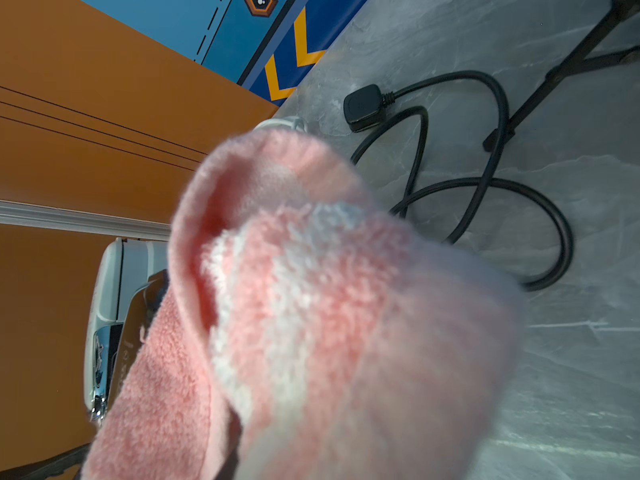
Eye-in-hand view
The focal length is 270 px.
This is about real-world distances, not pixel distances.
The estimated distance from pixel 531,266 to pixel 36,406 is 98.1 centimetres.
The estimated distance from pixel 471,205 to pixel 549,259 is 6.6 centimetres.
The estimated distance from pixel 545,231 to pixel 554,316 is 5.8 centimetres.
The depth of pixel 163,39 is 39.5 centimetres.
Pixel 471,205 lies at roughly 21.6 centimetres from the camera.
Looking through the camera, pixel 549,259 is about 21.1 centimetres away.
